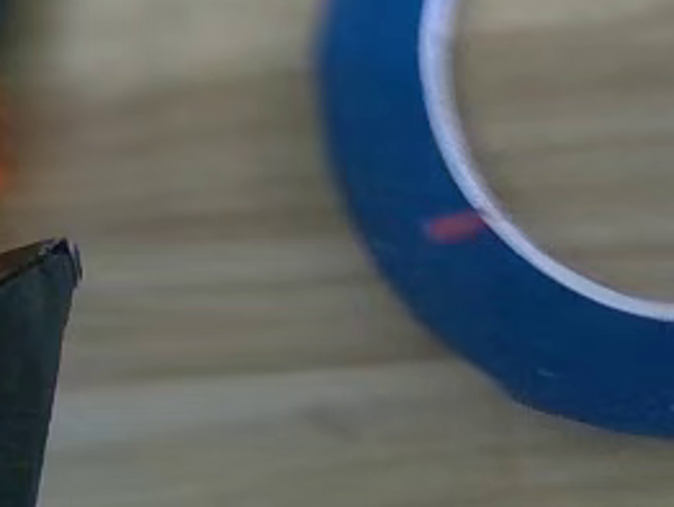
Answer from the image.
Q: is the camera less than 0.4 m away from the spot at (183, 222)
True or false?
A: True
Q: Say the depth of the spot at (106, 32).
A: 0.168 m
Q: Is it more than 0.07 m from the camera to the tape near (389, 57)? True or false?
A: True
Q: Depth of the spot at (209, 111) from the viewer?
A: 0.166 m
Q: How distant is the spot at (567, 292) from the tape near (389, 57)?
A: 0.047 m
Q: Estimate how far the spot at (495, 418) lies from the spot at (106, 32) in the physical scene.
A: 0.089 m
Q: Estimate how far from the lens the spot at (176, 91) is.
A: 0.167 m
